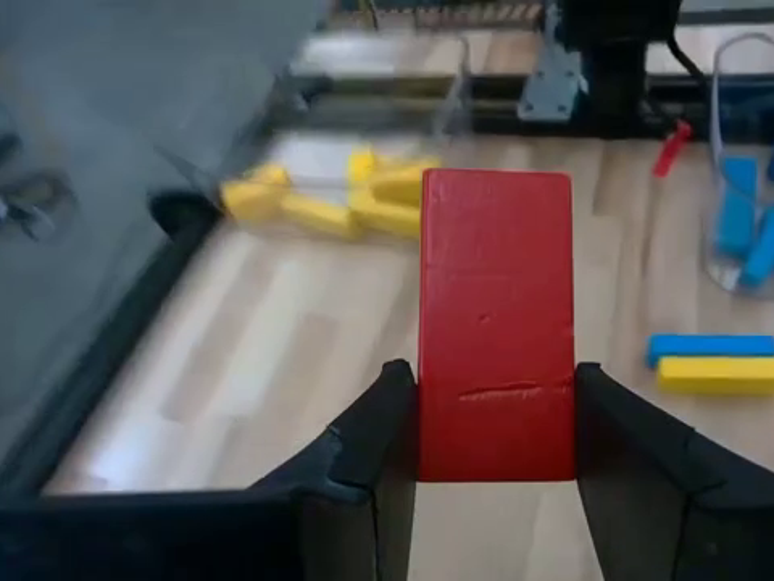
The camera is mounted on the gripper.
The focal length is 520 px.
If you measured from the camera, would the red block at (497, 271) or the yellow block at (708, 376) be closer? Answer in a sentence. In this photo, of the red block at (497, 271) and the yellow block at (708, 376), the one closer to the camera is the red block.
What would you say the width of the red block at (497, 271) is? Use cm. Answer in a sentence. Width-wise, the red block at (497, 271) comes in at 2.8 cm.
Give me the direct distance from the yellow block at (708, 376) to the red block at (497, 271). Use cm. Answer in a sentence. The real-world distance between the yellow block at (708, 376) and the red block at (497, 271) is approximately 27.8 cm.
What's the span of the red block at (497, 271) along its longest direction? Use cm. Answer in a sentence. The true length of the red block at (497, 271), not its pixel size, is 5.8 cm.
